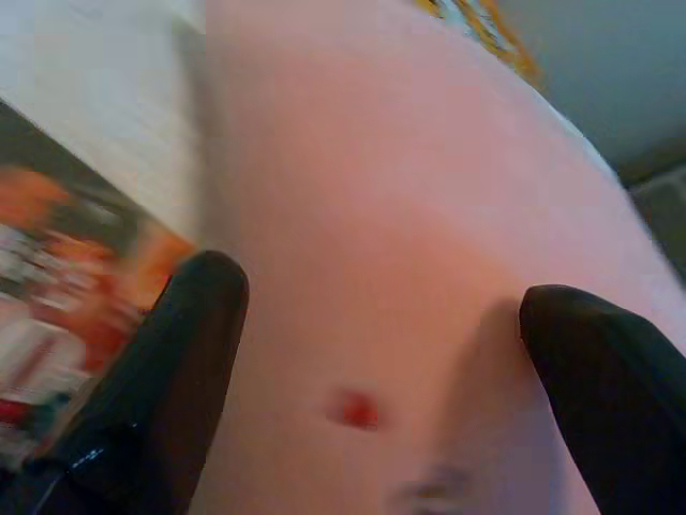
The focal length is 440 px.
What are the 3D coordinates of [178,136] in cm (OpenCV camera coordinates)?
(-7.9, -5.7, 20.4)

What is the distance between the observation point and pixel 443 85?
0.536 ft

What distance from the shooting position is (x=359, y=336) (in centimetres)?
10.1

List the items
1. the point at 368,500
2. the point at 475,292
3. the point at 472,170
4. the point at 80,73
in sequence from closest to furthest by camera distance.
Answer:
the point at 368,500 < the point at 475,292 < the point at 472,170 < the point at 80,73

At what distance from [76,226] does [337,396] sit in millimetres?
121

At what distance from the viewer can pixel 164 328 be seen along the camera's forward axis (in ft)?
0.220

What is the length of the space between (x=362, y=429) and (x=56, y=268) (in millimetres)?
118

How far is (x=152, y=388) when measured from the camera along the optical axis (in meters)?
0.058

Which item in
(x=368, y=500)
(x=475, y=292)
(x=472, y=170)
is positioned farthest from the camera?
(x=472, y=170)

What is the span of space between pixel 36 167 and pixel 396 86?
130 mm

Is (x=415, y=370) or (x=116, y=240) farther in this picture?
(x=116, y=240)

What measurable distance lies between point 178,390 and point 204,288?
0.022 meters

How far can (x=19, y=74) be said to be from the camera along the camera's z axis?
172 mm

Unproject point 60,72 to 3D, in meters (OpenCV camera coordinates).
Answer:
(-0.122, -0.080, 0.185)

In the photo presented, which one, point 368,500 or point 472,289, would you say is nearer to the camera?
point 368,500

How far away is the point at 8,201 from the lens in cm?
14.2

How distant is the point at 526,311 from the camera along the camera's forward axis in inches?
3.76

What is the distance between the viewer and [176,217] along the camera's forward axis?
0.184 metres

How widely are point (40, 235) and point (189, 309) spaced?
107 mm

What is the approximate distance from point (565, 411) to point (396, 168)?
0.075 meters

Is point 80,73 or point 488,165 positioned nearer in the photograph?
point 488,165

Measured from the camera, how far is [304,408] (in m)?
0.088

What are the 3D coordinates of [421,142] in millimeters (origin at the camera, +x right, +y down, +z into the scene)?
(24, -37, 138)
